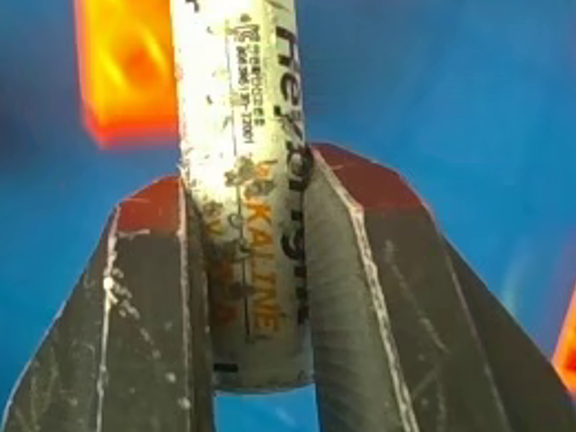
The distance between the lens and pixel (532, 131) is 7.1 inches.
Pixel (84, 139) is at a depth of 6.3 inches.
In the depth comparison of pixel (332, 223) and pixel (9, 58), the closer one is pixel (332, 223).
The range from the camera to pixel (427, 267) is 2.9 inches.
The photo places pixel (190, 347) at a depth of 2.6 inches.
In camera coordinates, pixel (20, 424) has a depth of 2.5 inches.
